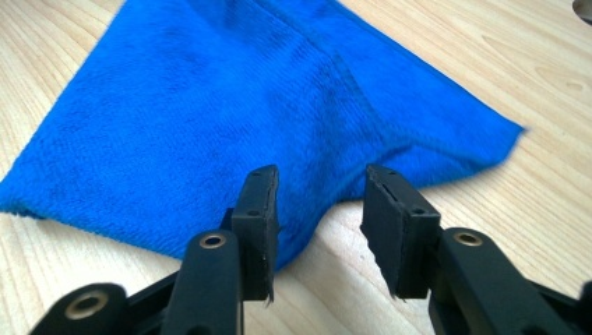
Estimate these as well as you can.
Prompt: please estimate depth for the cloth seen at <245, 105>
Roughly is fine.
Response: Looks like 6 in.

Prompt: Is the spot at pixel <416, 48> less than 20 in out from the lens?
Response: yes

Prompt: Tell me the distance from the viewpoint to the spot at pixel <71, 165>. Roughly is fine.
Response: The camera is 5 in from the spot at pixel <71, 165>.

Prompt: Is it the case that the spot at pixel <236, 237> lies farther from the camera than the spot at pixel <97, 126>?
Response: no

